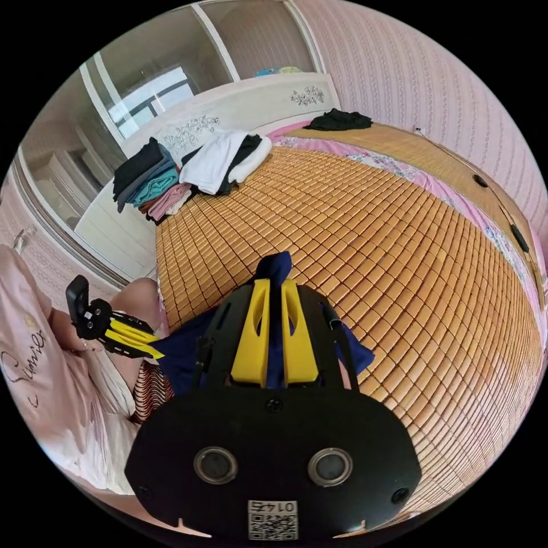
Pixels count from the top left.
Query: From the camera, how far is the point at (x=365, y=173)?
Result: It's 39.1 cm away.
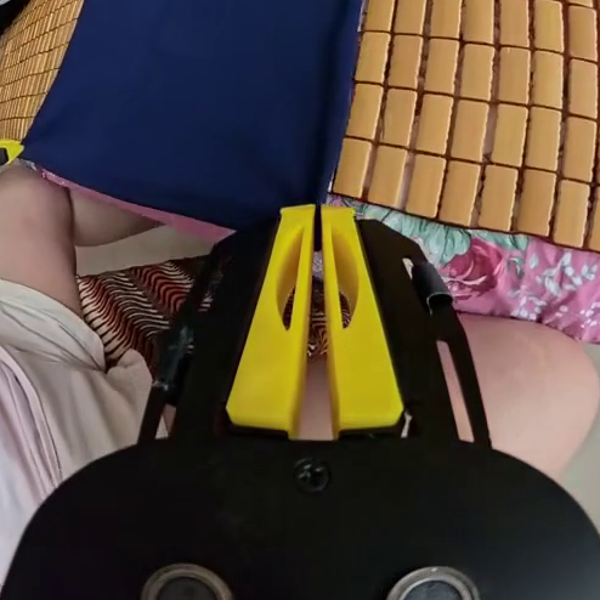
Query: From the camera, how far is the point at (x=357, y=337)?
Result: It's 7.7 cm away.
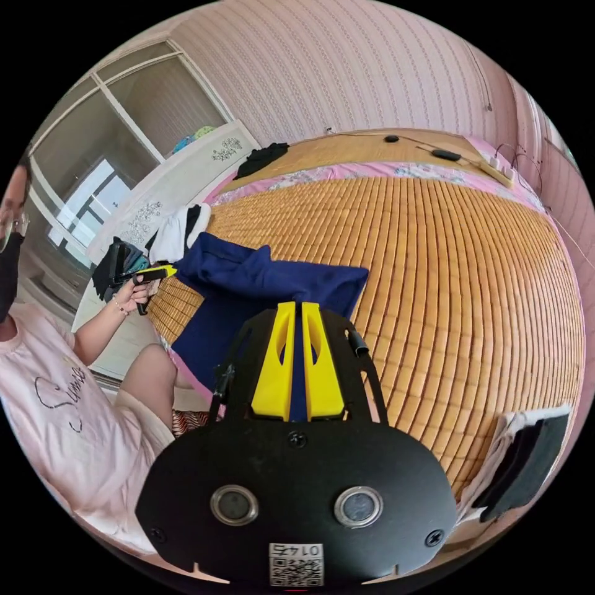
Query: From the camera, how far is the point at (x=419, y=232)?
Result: It's 30.4 cm away.
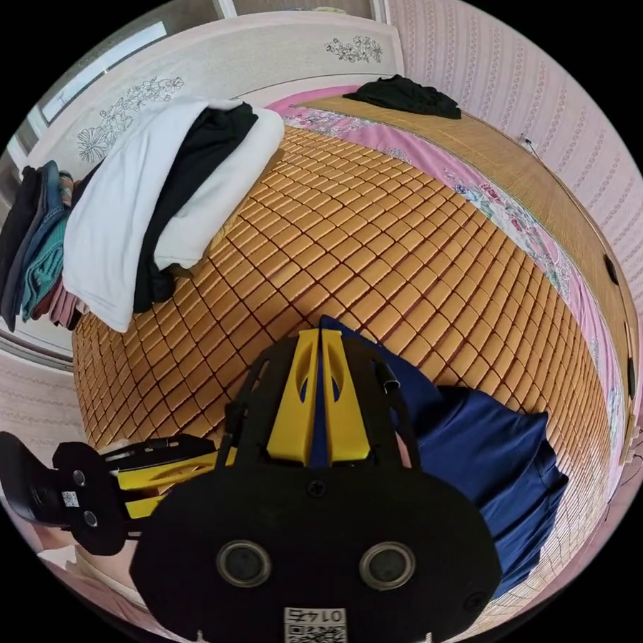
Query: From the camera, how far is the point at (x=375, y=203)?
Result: It's 24.2 cm away.
